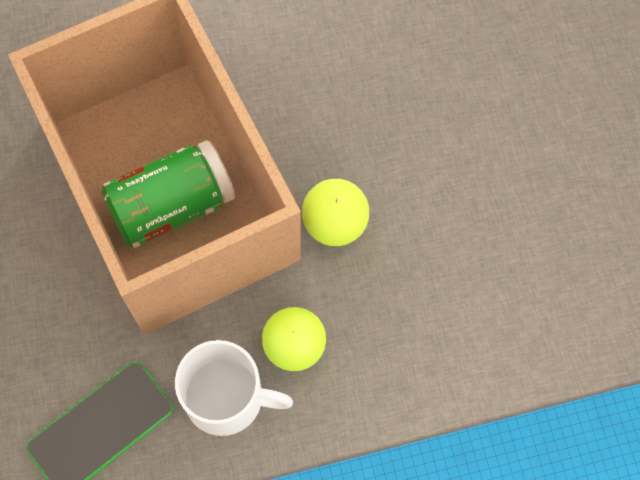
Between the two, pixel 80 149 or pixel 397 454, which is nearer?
pixel 80 149

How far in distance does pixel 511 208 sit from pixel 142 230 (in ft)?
1.434

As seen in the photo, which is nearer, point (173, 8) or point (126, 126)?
point (173, 8)

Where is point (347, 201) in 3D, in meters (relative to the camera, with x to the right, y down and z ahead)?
(0.031, -0.043, 1.226)

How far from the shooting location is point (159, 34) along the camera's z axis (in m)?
1.254

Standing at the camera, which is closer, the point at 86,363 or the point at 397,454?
the point at 86,363

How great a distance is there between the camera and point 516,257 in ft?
4.209

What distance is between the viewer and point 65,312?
1.252 m

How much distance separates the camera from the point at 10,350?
1.237 m

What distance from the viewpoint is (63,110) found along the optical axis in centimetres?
130.4

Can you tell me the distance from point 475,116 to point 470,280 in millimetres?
210

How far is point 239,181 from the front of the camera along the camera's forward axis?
1303 mm

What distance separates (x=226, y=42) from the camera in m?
1.364

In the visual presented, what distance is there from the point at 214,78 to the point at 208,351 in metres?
0.297

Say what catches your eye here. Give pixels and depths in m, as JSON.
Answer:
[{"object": "jar", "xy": [168, 193], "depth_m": 1.213}]

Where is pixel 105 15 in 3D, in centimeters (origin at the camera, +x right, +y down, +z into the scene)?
(-23.3, -24.4, 118.2)

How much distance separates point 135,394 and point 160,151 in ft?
0.972

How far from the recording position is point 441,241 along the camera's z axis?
1.288 metres
